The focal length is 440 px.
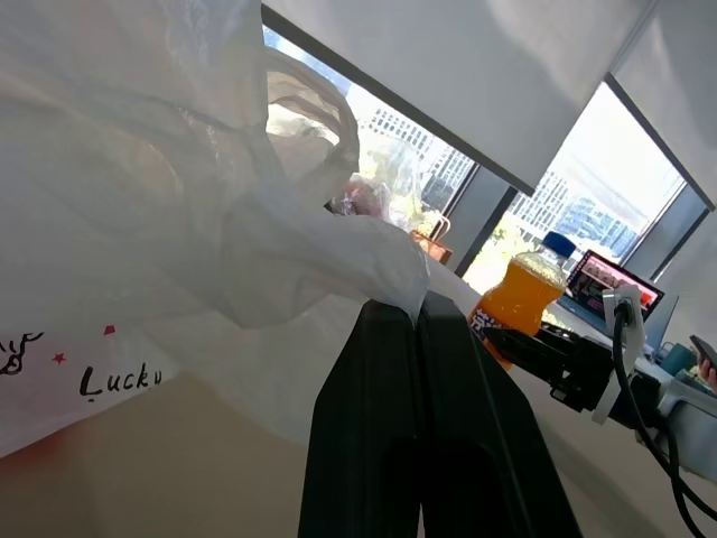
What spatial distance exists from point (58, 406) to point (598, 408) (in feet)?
1.132

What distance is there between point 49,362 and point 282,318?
0.096m

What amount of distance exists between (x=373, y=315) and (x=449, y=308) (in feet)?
0.047

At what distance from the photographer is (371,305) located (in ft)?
0.278

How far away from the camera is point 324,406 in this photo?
0.217 feet

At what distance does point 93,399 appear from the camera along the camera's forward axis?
0.528ft

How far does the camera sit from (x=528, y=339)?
0.383 m

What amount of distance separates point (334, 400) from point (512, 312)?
36.1 cm

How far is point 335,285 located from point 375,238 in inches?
0.53

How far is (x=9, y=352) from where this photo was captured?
0.137m

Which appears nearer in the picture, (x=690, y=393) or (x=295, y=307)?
(x=295, y=307)

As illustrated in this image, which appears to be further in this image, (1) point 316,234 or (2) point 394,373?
(1) point 316,234

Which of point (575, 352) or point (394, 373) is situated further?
point (575, 352)

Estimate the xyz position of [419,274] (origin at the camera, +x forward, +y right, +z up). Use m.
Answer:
(0.088, 0.012, -0.001)

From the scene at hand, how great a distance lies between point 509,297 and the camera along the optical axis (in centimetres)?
39.9

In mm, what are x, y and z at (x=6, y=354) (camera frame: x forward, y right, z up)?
(136, -110, -27)

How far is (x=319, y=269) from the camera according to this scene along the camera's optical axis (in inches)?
3.78

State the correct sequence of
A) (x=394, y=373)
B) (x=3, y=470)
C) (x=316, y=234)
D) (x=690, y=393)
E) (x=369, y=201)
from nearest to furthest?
(x=394, y=373), (x=316, y=234), (x=3, y=470), (x=690, y=393), (x=369, y=201)

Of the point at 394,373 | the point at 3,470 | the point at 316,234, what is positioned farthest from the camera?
the point at 3,470

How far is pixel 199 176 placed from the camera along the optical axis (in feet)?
0.350

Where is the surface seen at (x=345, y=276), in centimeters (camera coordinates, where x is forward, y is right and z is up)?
(9.3, -0.3, -0.1)

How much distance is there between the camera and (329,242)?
9.4 cm
